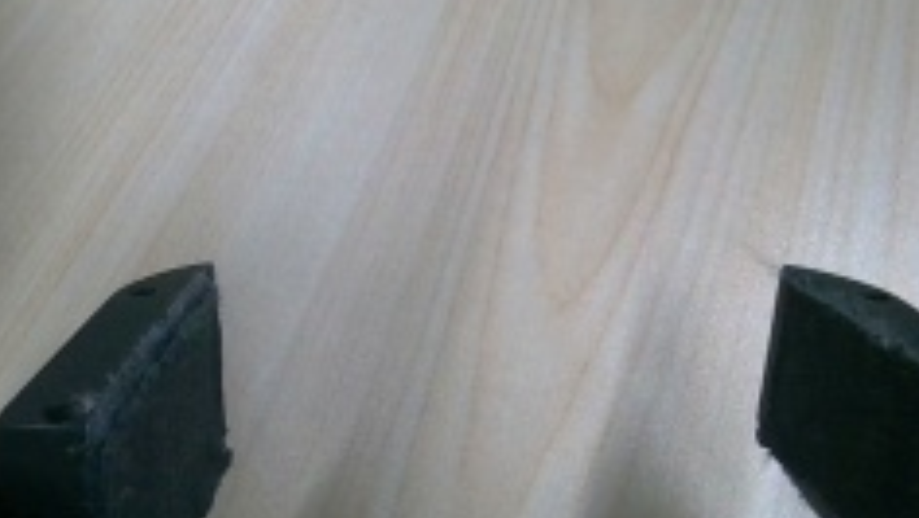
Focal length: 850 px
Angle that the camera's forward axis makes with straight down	29 degrees
